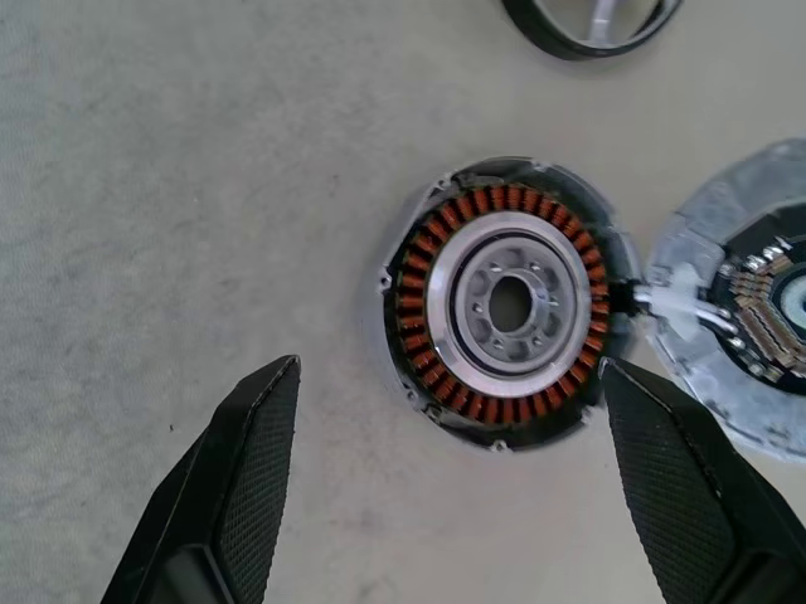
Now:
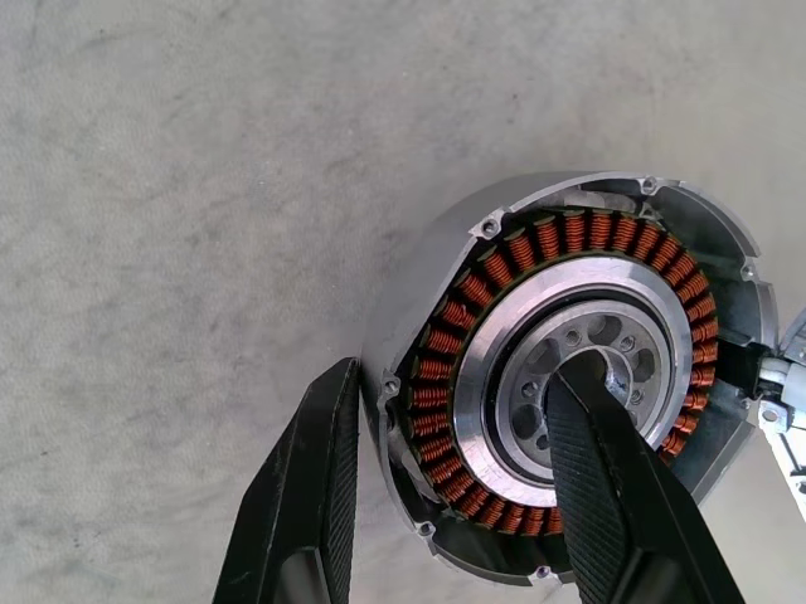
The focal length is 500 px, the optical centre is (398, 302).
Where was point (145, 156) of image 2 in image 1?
[16, 212]
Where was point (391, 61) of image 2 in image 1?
[232, 146]
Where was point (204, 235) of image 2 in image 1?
[65, 277]
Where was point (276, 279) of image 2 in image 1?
[125, 314]
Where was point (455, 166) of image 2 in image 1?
[283, 229]
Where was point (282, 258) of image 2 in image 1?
[131, 297]
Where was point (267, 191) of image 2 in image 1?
[121, 243]
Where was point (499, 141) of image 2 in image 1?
[322, 210]
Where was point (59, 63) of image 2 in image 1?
out of view
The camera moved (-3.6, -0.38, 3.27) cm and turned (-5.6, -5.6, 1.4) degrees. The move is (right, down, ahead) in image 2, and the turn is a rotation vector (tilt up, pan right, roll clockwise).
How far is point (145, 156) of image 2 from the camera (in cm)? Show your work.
Same point in image 1: (16, 212)
Lens distortion: small
Without the rotation = (16, 212) rotated by (5.6, 5.6, -1.4) degrees = (79, 177)
Parallax in x = 79 - 145 = -66 px
Pixels from centre = 79 - 398 = -319 px
Depth = (focal length · move right - pixels from centre · move ahead) / parallax = (500 · (-3.6) - (-319) · 3.27) / (-66) = (-1800 - (-1043.13)) / (-66) = -756.87 / (-66) = 11.5 cm
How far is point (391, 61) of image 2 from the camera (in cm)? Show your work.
Same point in image 1: (232, 146)
Lens distortion: small
Without the rotation = (232, 146) rotated by (5.6, 5.6, -1.4) degrees = (276, 99)
Parallax in x = 276 - 391 = -115 px
Pixels from centre = 276 - 398 = -122 px
Depth = (focal length · move right - pixels from centre · move ahead) / parallax = (500 · (-3.6) - (-122) · 3.27) / (-115) = (-1800 - (-398.94)) / (-115) = -1401.06 / (-115) = 12.2 cm
